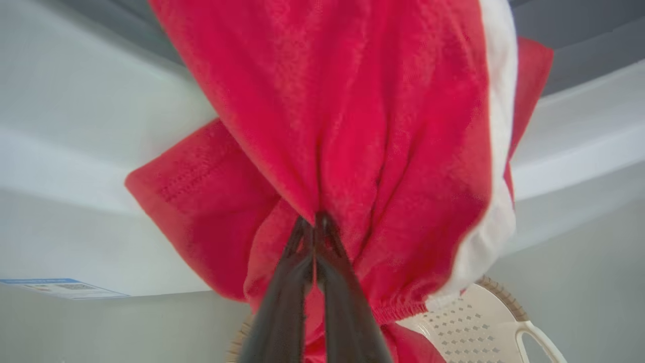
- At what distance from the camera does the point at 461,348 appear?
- 29.8 cm
